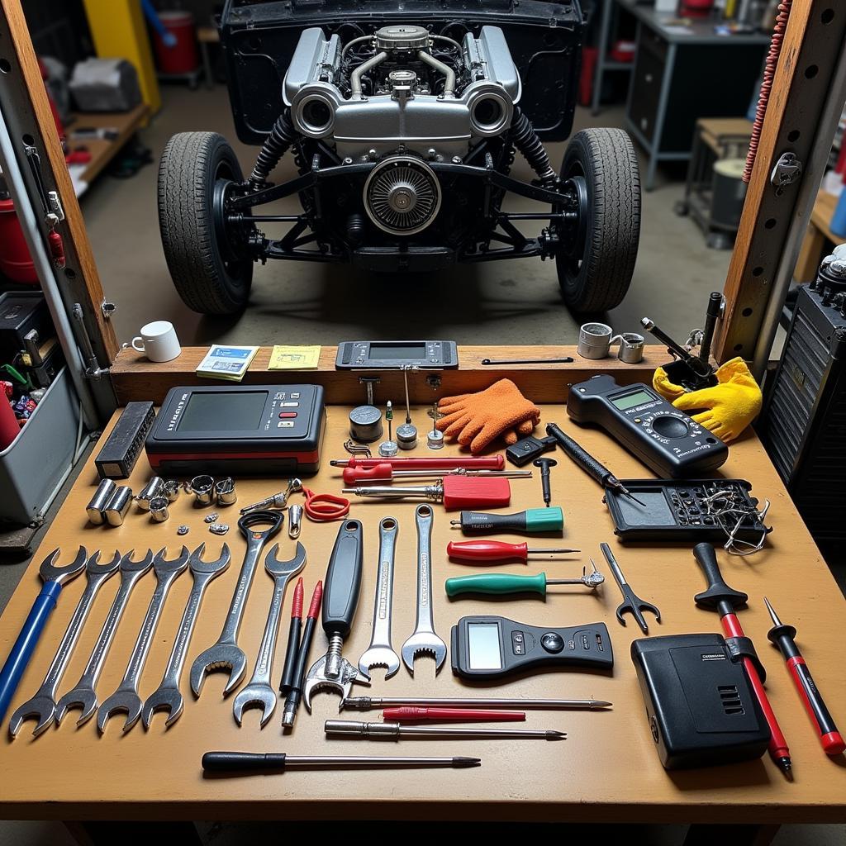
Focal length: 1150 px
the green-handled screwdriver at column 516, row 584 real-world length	19 cm.
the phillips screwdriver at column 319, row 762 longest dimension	28 cm.
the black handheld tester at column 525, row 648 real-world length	17 cm.
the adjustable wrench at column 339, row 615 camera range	128 cm.
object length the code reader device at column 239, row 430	23 cm.
